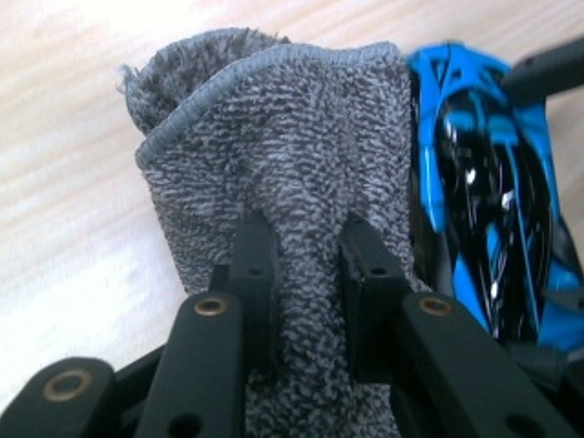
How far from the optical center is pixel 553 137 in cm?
21.0

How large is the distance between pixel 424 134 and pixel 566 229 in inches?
2.64

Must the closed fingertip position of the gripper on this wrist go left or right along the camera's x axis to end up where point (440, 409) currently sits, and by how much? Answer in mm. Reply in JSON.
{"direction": "right", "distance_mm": 18}

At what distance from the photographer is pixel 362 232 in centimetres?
8.5

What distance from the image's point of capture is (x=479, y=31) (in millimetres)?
222

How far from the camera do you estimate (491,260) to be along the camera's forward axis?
0.150m

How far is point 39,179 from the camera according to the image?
0.508 feet

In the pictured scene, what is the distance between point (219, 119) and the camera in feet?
0.277

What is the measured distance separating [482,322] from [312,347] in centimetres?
9.3

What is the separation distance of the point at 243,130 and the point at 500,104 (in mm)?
142

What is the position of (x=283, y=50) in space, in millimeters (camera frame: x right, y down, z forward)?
(-2, -37, 86)

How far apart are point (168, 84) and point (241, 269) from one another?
5.3cm

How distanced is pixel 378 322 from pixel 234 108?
0.052 meters

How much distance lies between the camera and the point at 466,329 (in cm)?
6.4

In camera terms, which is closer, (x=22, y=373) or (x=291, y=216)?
(x=291, y=216)

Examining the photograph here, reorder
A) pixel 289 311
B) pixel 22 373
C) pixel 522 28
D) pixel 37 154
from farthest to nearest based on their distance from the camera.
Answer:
pixel 522 28 → pixel 37 154 → pixel 22 373 → pixel 289 311

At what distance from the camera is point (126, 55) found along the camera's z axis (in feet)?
0.585

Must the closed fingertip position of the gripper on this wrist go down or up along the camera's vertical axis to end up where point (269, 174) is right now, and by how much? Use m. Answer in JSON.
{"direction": "up", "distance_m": 0.017}

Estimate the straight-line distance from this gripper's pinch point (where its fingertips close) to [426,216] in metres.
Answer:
0.066

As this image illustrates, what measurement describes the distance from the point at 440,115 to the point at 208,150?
0.393ft

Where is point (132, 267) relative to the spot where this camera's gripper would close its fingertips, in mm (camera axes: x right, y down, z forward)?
(-65, 12, 39)

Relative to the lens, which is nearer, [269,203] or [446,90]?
[269,203]

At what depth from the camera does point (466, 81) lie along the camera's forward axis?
181mm

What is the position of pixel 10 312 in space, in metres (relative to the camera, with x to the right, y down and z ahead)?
(-0.105, 0.035, 0.140)

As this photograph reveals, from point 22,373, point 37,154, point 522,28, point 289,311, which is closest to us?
point 289,311

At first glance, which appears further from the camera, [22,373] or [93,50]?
[93,50]

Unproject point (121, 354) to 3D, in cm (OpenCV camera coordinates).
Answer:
(-6.4, 5.1, 14.3)
